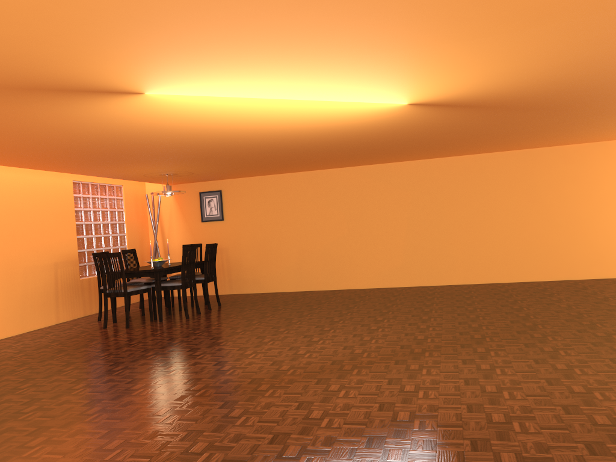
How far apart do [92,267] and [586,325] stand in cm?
572

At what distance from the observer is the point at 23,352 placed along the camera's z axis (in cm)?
467

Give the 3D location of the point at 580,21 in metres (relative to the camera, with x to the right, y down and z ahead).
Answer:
(1.17, -0.90, 2.30)

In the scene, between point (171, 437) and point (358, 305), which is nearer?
point (171, 437)

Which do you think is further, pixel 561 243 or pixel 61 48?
pixel 561 243

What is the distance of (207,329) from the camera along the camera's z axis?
5167 millimetres

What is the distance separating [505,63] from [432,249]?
14.9ft

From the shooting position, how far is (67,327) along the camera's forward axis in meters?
5.92

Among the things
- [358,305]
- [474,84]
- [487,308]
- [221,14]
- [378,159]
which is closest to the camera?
[221,14]

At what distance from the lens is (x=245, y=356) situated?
12.9 ft

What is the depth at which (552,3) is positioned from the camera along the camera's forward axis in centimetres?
208

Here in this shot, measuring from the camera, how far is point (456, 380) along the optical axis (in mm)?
2979

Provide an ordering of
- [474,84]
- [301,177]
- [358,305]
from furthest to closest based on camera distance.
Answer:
[301,177], [358,305], [474,84]

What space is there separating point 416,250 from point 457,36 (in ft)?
16.7

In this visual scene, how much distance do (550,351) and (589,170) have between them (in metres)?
4.10

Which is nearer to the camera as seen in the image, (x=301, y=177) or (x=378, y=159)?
(x=378, y=159)

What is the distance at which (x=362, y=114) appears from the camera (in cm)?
393

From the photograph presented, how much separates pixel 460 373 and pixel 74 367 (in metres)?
2.76

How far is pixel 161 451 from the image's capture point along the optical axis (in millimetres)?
2291

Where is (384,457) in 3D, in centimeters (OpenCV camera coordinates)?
(30, 88, 207)

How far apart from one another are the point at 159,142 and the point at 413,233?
396 centimetres

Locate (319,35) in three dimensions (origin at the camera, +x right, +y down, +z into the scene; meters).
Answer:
(0.05, -0.82, 2.24)

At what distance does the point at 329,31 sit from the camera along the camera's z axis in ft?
7.23
